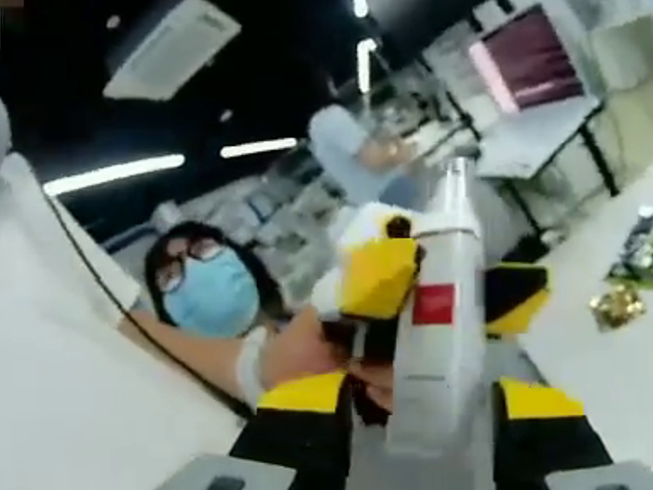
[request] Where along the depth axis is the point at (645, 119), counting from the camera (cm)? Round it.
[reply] 179 cm
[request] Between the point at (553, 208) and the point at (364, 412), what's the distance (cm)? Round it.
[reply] 203 cm
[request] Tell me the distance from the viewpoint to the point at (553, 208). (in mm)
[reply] 1771 mm
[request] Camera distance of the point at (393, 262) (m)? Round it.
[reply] 0.11 m
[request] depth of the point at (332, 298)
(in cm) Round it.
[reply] 17 cm
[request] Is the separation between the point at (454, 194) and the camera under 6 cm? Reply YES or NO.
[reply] NO
